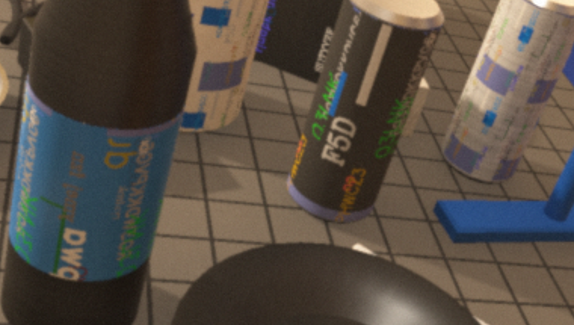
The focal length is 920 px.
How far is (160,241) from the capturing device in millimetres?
478

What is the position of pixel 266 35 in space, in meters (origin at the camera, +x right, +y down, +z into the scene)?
(-0.014, -0.090, 0.652)

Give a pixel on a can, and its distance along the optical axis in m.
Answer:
(363, 97), 0.476 m

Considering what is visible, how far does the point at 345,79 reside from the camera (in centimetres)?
47.7

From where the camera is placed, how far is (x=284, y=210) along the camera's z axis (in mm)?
525

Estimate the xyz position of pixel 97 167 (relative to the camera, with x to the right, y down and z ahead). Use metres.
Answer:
(-0.070, 0.002, 0.352)

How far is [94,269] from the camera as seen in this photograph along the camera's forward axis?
0.381 m

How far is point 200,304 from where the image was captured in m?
0.421

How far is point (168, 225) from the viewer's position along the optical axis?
1.604 feet

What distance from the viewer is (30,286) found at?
0.390m

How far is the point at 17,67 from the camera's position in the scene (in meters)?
0.578
